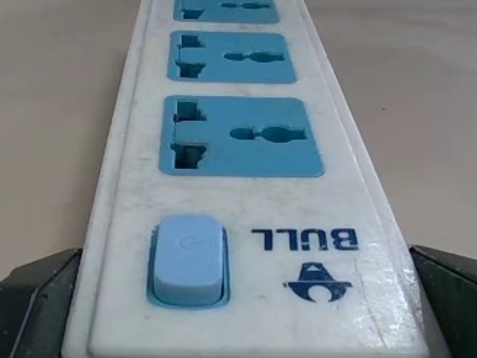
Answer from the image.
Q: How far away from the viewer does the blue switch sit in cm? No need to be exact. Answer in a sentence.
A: The blue switch sits 9 cm from the camera.
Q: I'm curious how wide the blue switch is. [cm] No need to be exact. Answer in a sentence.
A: The true width of the blue switch is 1 cm.
